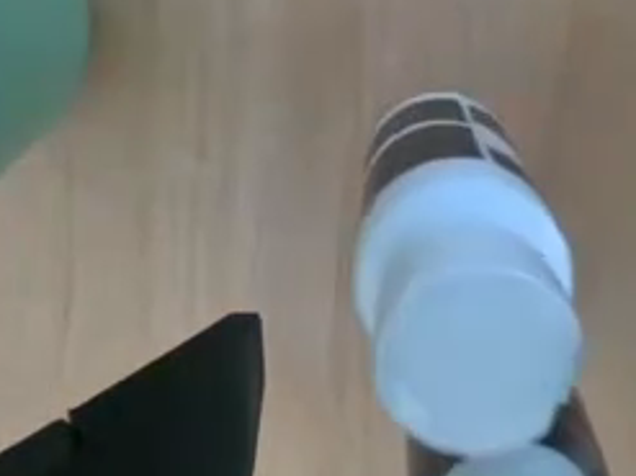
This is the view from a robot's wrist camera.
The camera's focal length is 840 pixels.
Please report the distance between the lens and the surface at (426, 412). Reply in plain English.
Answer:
The estimated depth of the surface at (426, 412) from the camera is 10.5 centimetres.
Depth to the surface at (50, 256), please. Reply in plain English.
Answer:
Looking through the camera, the surface at (50, 256) is about 21.0 centimetres away.
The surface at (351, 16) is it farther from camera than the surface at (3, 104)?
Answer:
Yes
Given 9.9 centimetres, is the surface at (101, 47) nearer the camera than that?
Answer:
No
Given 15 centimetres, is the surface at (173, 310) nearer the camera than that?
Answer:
No
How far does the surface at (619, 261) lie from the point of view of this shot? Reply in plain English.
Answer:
The z-distance from the camera to the surface at (619, 261) is 20.0 centimetres.
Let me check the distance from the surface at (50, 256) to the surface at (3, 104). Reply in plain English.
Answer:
The vector from the surface at (50, 256) to the surface at (3, 104) has a length of 8.8 centimetres.
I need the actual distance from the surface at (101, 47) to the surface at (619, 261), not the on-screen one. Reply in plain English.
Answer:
A string stretched from the surface at (101, 47) to the surface at (619, 261) would measure 13.3 centimetres.
